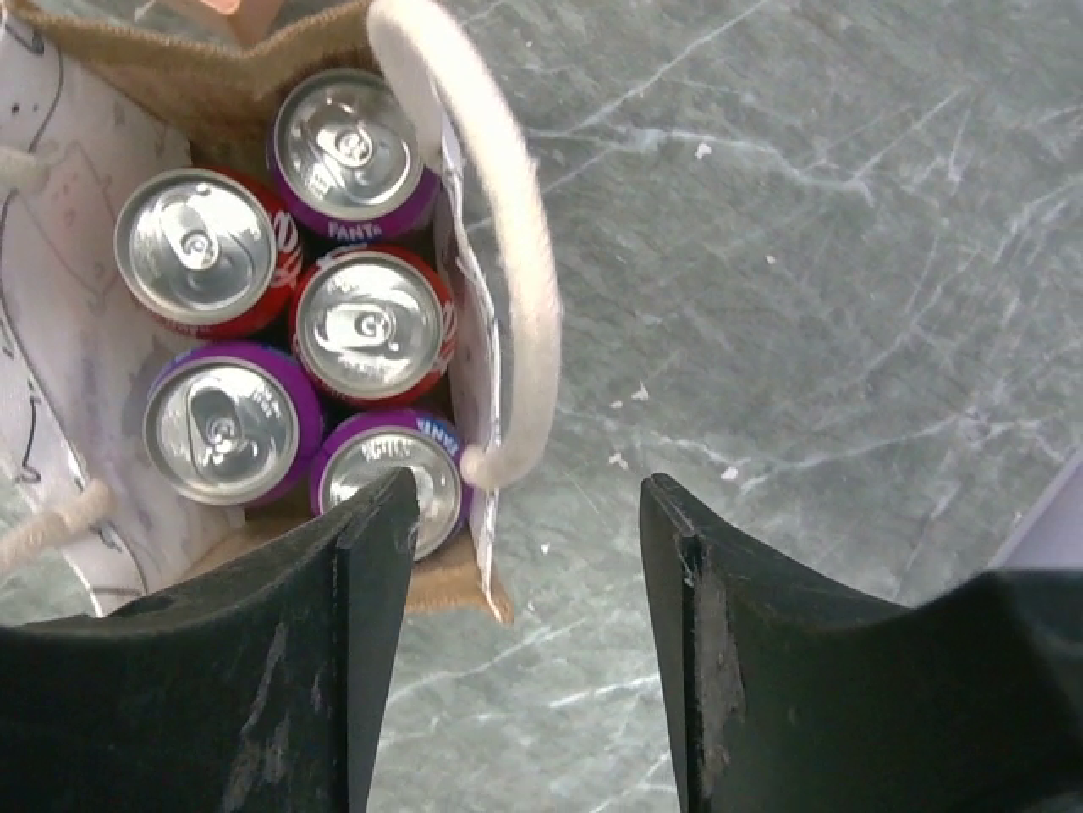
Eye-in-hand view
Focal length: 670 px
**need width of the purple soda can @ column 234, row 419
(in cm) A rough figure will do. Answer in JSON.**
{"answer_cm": 6}

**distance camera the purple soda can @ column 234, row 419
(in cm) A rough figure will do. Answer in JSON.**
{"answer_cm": 24}

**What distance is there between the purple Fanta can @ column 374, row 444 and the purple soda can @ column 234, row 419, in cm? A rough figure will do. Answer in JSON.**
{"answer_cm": 5}

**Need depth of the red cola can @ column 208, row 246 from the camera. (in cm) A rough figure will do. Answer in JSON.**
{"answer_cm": 24}

